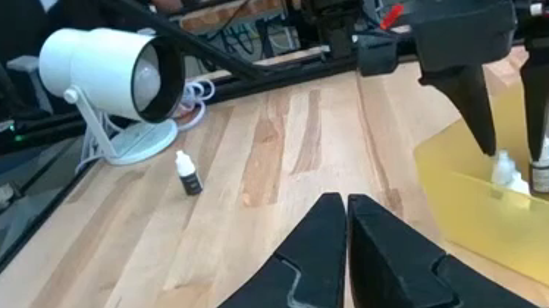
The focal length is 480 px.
the point at (x=485, y=27) vs the point at (x=414, y=91) closest: The point at (x=485, y=27).
distance camera to the point at (x=43, y=62): 61 cm.
the point at (x=331, y=173) z distance from camera: 47 cm.
the point at (x=536, y=77) distance to camera: 28 cm.
